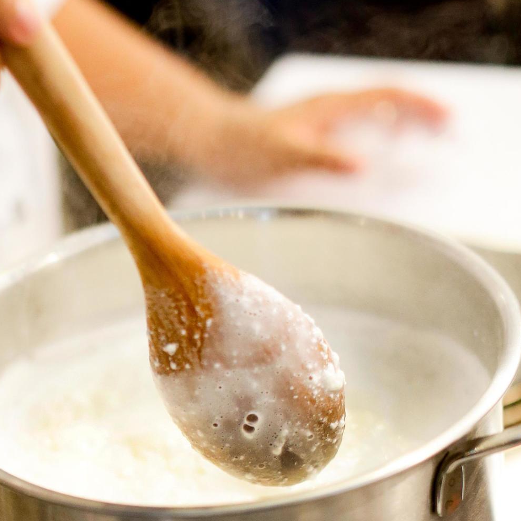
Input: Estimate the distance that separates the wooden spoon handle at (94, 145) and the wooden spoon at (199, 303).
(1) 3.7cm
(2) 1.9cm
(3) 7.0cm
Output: 3
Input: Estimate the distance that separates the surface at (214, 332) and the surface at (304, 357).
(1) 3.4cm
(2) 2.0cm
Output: 1
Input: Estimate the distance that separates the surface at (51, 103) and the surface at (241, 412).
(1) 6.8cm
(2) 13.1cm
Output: 2
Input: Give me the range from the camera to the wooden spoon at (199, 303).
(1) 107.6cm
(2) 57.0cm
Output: 2
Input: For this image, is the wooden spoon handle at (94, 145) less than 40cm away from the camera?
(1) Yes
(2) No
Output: 2
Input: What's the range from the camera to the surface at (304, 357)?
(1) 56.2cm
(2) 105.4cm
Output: 1
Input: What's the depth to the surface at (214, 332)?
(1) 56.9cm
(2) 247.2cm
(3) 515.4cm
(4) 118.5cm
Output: 1
